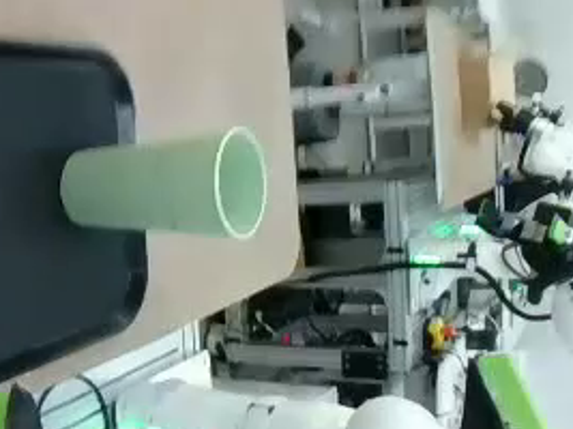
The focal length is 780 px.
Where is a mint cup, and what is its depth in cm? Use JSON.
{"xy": [196, 185], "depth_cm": 58.5}
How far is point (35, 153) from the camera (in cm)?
63.8
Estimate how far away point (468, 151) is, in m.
2.538
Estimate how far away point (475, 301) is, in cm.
266.6
